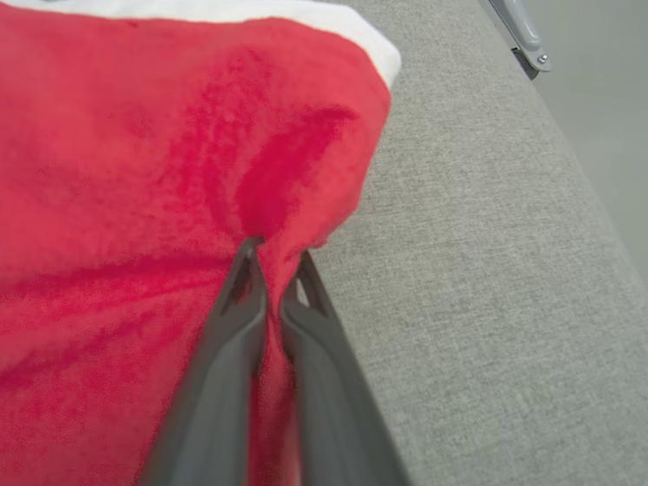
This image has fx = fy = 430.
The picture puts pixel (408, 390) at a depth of 14.9 cm.
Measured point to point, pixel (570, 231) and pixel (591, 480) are 9.9 cm apart.
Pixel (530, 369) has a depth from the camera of 17.0 cm.
